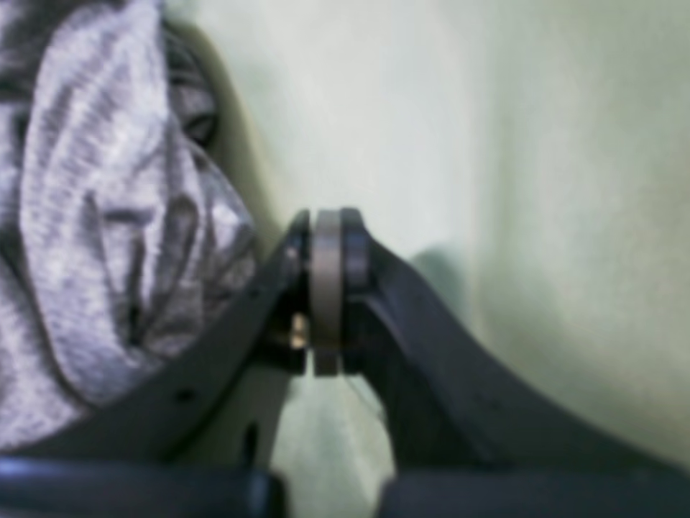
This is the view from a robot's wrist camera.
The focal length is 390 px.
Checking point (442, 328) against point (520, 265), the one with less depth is point (442, 328).
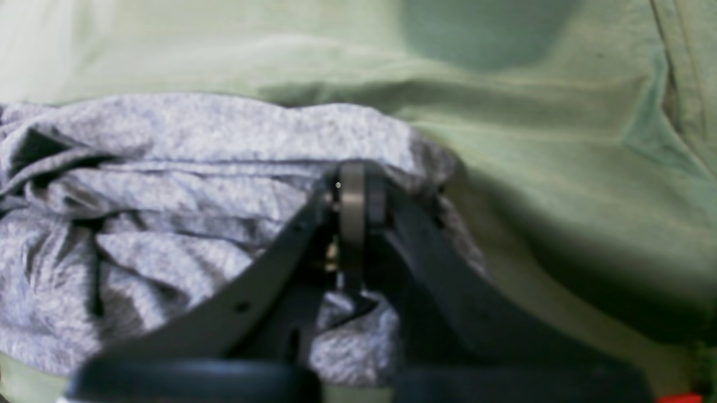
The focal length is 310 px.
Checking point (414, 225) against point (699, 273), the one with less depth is point (414, 225).
